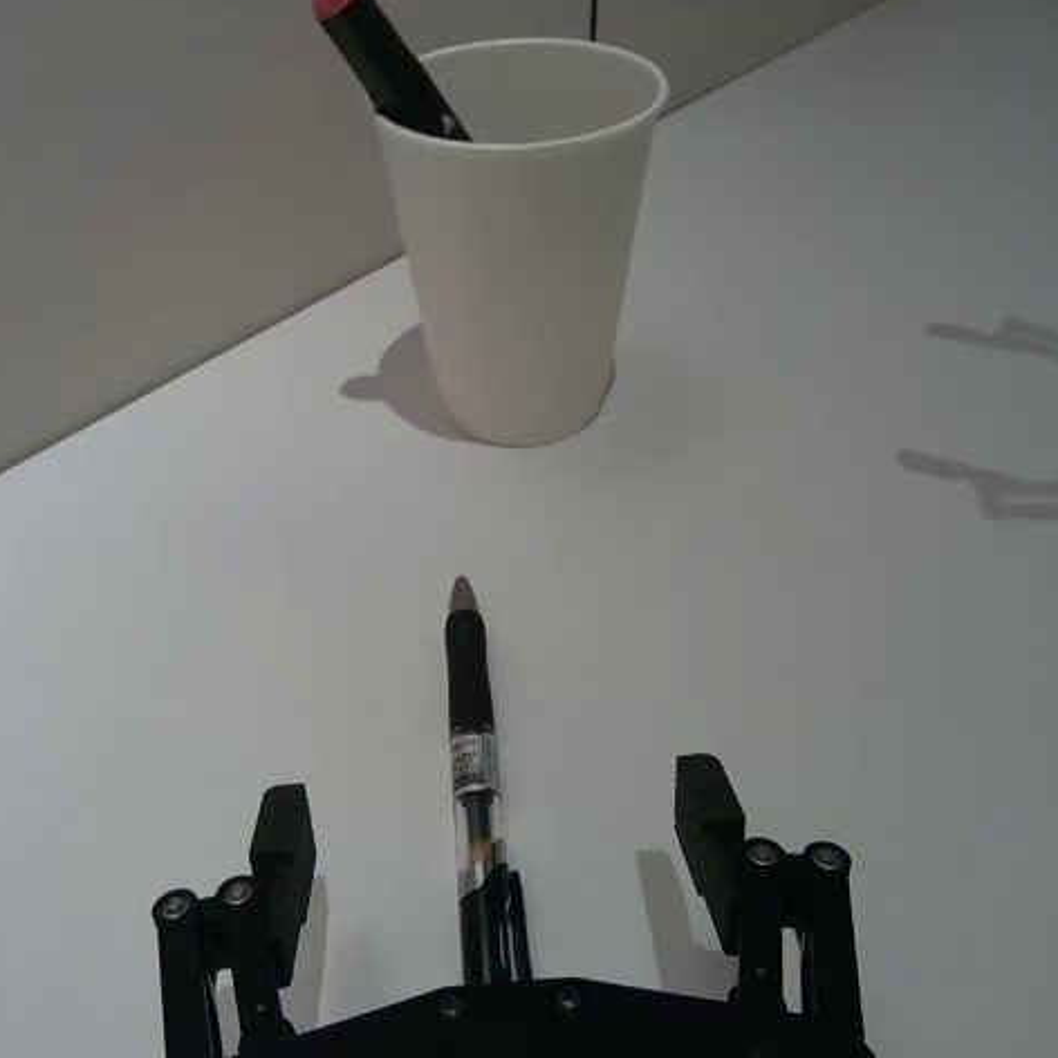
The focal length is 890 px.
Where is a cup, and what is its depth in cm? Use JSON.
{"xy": [516, 218], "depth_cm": 25.0}
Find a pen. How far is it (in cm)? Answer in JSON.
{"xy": [492, 899], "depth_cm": 19.1}
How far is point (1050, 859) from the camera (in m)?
0.20
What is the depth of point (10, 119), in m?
0.27
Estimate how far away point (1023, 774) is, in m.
0.22
